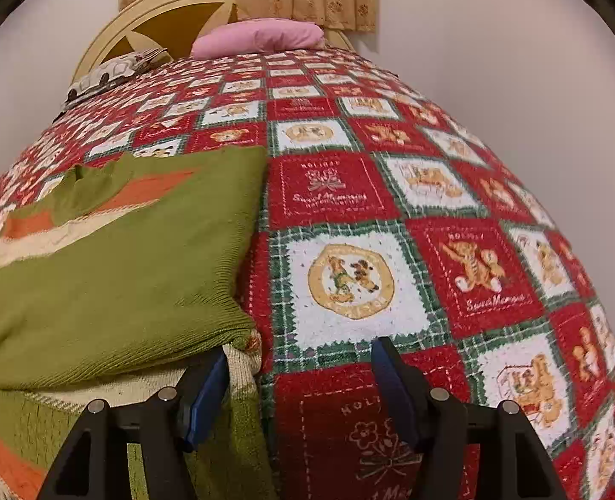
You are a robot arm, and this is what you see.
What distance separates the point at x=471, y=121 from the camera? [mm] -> Roughly 1151 millimetres from the viewpoint.
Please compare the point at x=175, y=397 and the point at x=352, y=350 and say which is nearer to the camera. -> The point at x=175, y=397 is in front.
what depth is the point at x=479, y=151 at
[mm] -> Its depth is about 302 millimetres.
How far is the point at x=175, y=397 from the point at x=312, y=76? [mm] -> They're about 575 millimetres apart.
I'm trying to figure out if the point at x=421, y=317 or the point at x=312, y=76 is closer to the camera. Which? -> The point at x=421, y=317.
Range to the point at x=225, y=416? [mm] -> Somewhere near 80 millimetres.
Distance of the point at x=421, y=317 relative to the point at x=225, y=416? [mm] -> Straight line: 104 millimetres.
